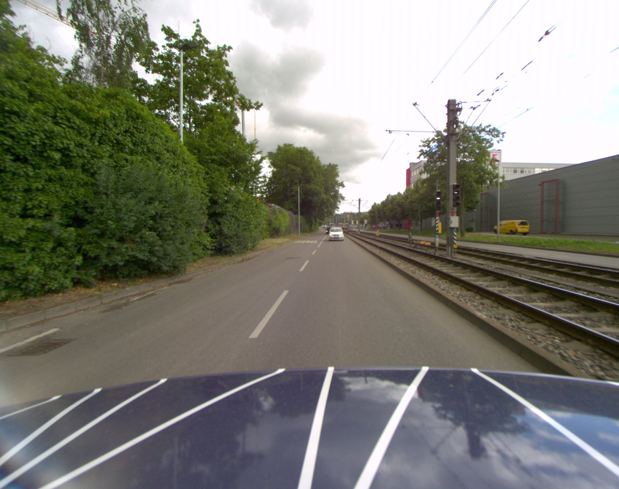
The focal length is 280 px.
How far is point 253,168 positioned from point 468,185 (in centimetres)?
2711

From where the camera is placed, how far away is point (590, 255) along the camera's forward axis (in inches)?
615

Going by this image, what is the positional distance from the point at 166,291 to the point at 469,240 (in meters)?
32.1

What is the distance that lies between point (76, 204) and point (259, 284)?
4.63 metres

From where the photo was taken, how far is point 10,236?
5.11 metres

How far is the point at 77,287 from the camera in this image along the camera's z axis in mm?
6693

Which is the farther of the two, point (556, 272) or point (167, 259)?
point (556, 272)

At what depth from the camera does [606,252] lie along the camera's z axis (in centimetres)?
1506

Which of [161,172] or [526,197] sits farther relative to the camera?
[526,197]

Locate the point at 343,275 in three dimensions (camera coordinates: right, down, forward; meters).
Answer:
(1.19, 1.05, 9.47)

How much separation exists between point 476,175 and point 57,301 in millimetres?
35329

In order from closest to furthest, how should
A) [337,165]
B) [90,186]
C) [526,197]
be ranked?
1. [90,186]
2. [526,197]
3. [337,165]

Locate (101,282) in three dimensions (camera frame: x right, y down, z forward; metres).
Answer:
(-5.00, 0.89, 7.28)

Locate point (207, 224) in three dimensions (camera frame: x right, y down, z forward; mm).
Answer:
(-4610, -940, 13181)

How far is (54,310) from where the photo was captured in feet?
19.1

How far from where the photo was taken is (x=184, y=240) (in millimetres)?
9062

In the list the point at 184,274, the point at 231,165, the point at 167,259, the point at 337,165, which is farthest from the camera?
the point at 337,165

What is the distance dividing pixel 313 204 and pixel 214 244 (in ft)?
151

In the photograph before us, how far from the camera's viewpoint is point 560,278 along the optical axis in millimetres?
7581

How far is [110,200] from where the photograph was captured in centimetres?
648

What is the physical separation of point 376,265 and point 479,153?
3116 cm

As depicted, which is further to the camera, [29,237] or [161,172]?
[161,172]

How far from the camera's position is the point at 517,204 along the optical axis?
142 feet
